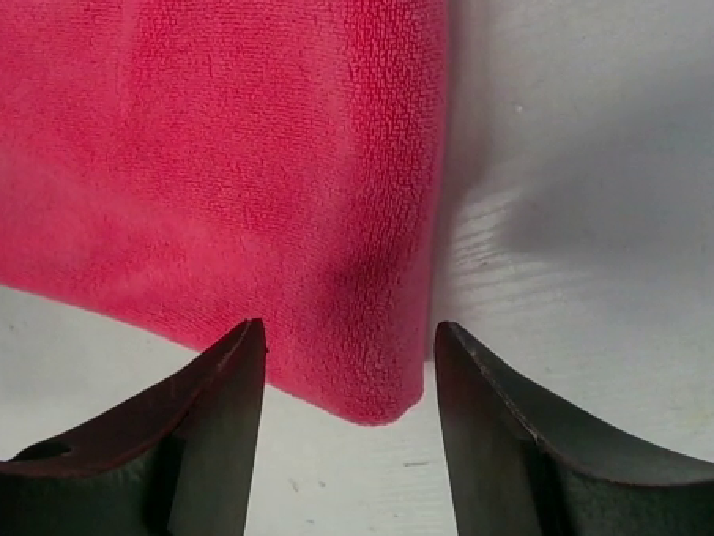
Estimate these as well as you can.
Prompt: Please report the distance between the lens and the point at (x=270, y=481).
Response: From the viewpoint of this photo, the point at (x=270, y=481) is 0.263 meters away.

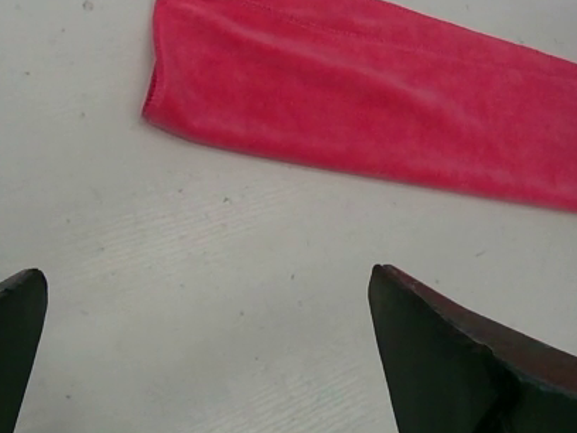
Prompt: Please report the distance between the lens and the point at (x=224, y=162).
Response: From the viewpoint of this photo, the point at (x=224, y=162) is 0.385 meters away.

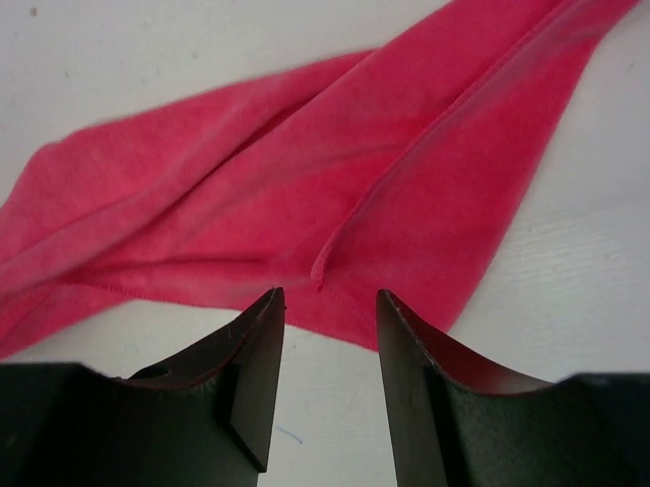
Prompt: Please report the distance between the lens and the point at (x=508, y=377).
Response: From the viewpoint of this photo, the point at (x=508, y=377) is 0.073 meters away.

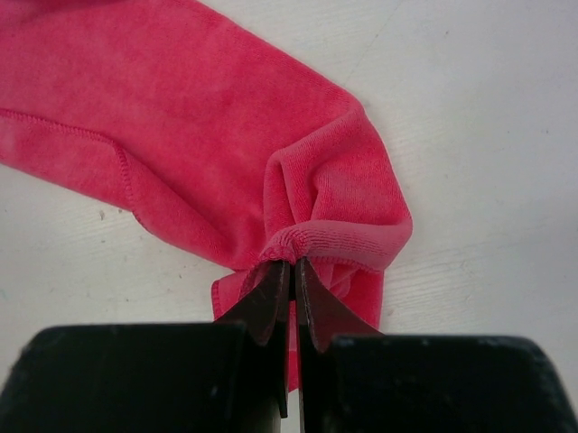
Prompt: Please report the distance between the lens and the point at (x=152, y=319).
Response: From the viewpoint of this photo, the point at (x=152, y=319) is 0.268 meters away.

